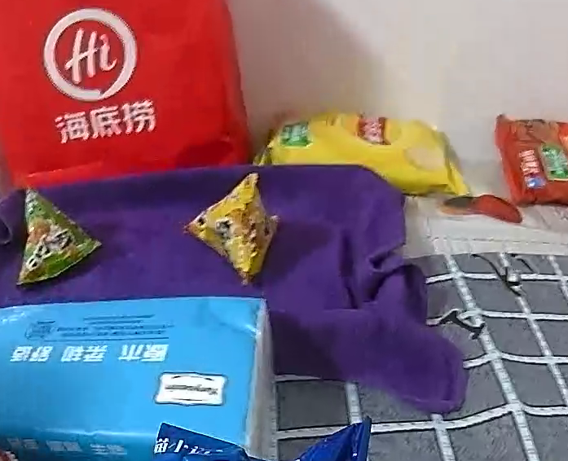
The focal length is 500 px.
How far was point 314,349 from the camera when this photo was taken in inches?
9.97

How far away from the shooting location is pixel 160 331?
211mm

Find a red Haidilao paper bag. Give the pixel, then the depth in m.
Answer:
(112, 56), 0.388 m

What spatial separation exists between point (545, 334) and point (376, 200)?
0.156 metres

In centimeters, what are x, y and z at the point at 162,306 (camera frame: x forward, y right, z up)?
(22.7, -5.6, -3.4)

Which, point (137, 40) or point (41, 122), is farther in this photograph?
point (41, 122)

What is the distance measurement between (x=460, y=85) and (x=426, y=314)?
325mm

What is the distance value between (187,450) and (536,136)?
0.479m

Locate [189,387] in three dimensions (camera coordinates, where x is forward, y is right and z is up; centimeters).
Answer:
(18.5, -3.7, -6.0)

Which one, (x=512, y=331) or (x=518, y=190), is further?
(x=518, y=190)

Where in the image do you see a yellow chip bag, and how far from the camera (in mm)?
(364, 146), 450 mm

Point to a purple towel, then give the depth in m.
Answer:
(323,276), 0.324 m

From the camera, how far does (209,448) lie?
106 millimetres

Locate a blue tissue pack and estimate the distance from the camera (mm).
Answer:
(112, 374), 192 mm

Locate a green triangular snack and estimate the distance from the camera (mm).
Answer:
(50, 239), 349 mm

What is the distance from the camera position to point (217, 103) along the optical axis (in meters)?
0.408

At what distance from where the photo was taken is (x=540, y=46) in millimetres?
473

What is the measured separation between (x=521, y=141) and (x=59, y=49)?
43.2cm

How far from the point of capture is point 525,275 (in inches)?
12.87

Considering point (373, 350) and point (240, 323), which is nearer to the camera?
point (240, 323)

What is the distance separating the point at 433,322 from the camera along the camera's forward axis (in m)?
0.294

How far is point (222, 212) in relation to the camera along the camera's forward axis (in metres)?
0.339

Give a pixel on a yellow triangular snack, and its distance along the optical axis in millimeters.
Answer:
(238, 227), 329 millimeters
